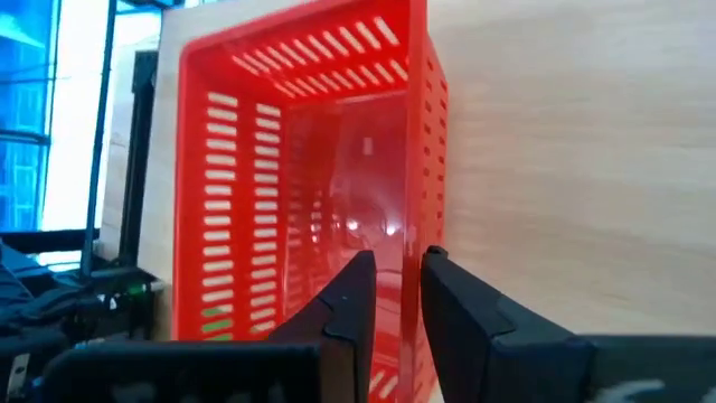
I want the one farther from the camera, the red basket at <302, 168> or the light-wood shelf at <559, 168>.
the red basket
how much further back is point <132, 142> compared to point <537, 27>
around 38.9cm
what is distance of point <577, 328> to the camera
around 12.6cm
